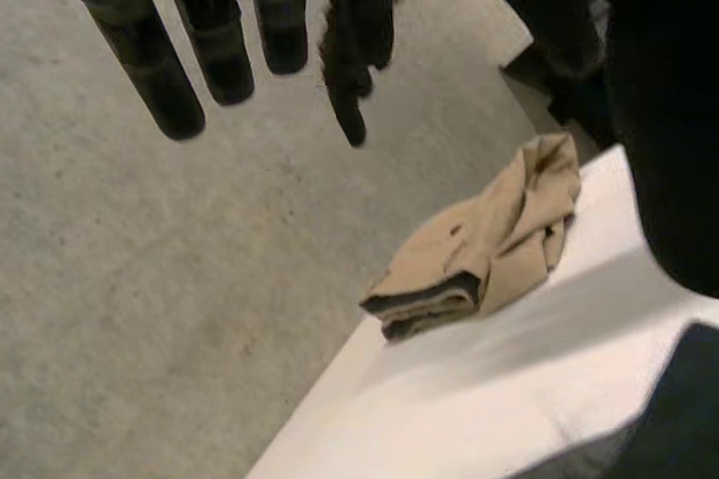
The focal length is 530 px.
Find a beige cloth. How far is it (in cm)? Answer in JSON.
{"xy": [493, 245], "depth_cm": 47.2}
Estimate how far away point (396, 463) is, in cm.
38.0
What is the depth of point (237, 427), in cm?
67.7
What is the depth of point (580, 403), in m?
0.283
